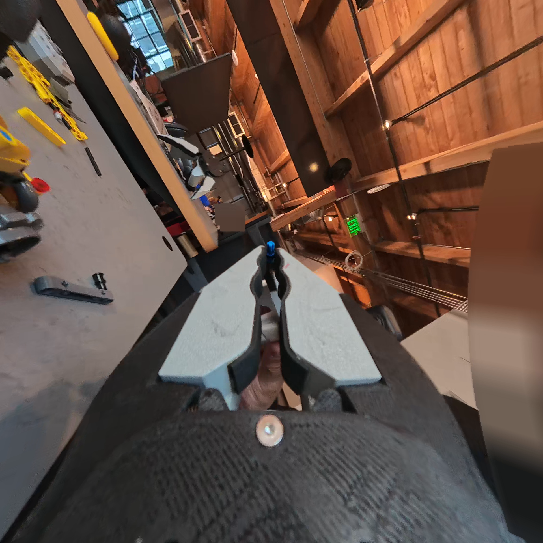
[request] please estimate depth for point (348,221)
Give it in millimeters.
[reply] 4217 millimeters
[request] If you measured straight from point (203,200) to the grey beam at pixel (73,291) with a ruler, what would you get? Give it in millimeters.
[reply] 2827 millimeters
[request] Estimate how far from the lens the grey beam at pixel (73,291) is. Give it in millimeters.
[reply] 145 millimeters
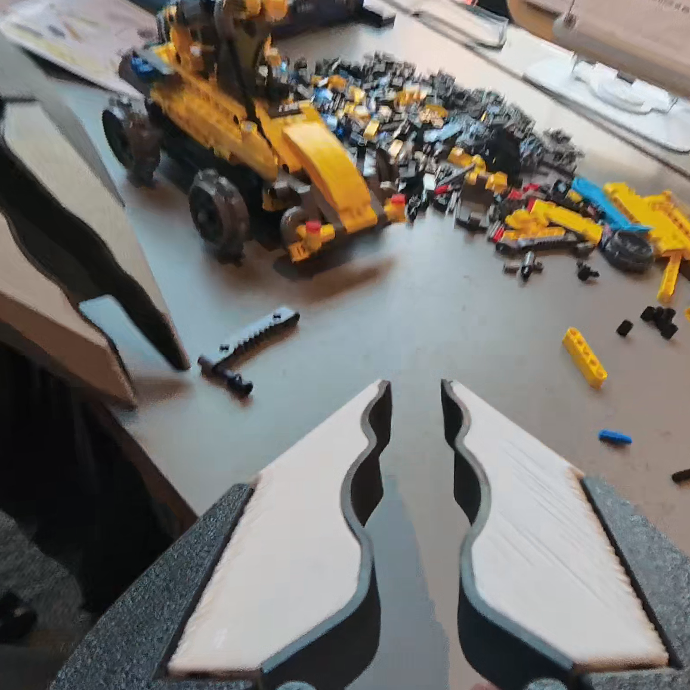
[request] please estimate depth for the yellow car at pixel (258,160)
Give it in millimeters.
[reply] 266 millimeters
[request] If you measured straight from the yellow car at pixel (258,160) to point (526,289) with a ruler, what would you get? Give it in millimeters.
[reply] 172 millimeters
[request] Estimate how far from the lens point (526,289) is. Give it in millimeters.
[reply] 309 millimeters
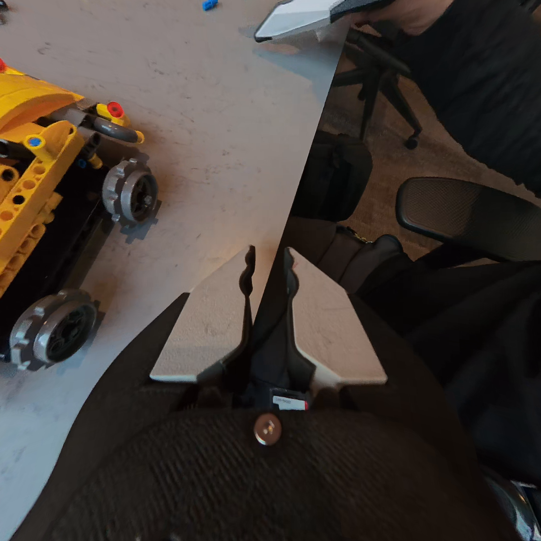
[request] please estimate depth for the table edge stand office chairs at pixel (474,216)
Give it in millimeters.
[reply] 278 millimeters
[request] If you measured straight from point (162,370) to the table edge stand office chairs at pixel (474,216) with a ruler, what would you get? Give it in millimeters.
[reply] 364 millimeters
[request] Estimate how far from the lens point (370,300) is. Give it in millimeters.
[reply] 244 millimeters
